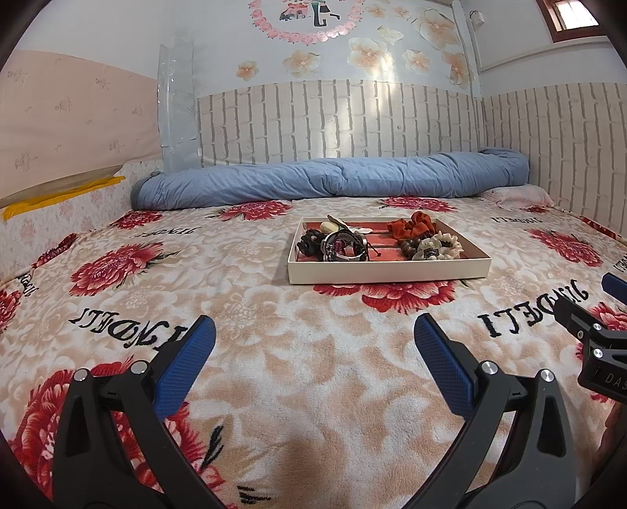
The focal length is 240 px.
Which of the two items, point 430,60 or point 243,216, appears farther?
point 430,60

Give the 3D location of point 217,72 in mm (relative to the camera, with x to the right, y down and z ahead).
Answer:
(-573, -1058, 1077)

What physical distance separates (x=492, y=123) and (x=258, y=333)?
170.7cm

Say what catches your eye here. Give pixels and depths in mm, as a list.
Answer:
- flowered bed (274, 352): 220 mm
- rolled blue quilt (333, 180): 923 mm

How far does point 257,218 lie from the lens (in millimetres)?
716

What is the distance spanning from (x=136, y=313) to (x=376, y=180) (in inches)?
35.32

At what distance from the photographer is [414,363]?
193mm

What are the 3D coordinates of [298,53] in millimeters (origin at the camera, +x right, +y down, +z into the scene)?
(-85, -1122, 1055)

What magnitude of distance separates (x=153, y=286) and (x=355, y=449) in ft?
1.213

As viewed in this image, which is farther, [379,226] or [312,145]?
[312,145]

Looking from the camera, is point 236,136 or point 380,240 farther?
point 236,136

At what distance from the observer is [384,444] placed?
0.120 meters

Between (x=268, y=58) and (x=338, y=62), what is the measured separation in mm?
408

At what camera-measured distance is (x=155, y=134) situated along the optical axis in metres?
1.072

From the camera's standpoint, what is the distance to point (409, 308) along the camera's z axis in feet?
0.911

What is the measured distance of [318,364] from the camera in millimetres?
206

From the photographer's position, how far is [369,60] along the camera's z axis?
106.5cm

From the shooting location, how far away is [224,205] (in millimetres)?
937
